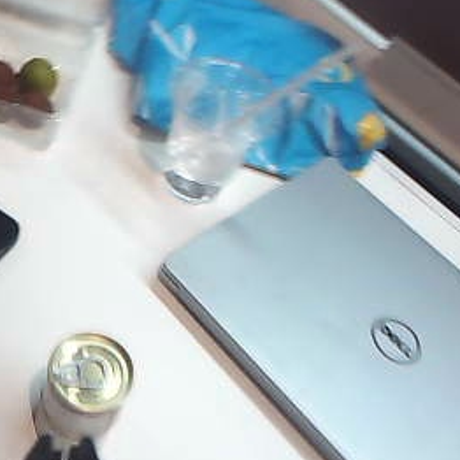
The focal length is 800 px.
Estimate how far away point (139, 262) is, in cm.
65.0
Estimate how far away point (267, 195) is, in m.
0.703
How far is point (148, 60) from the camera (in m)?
0.769
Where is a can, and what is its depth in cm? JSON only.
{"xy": [86, 383], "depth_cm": 49.3}
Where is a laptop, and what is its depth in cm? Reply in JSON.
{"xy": [457, 425], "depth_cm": 59.1}
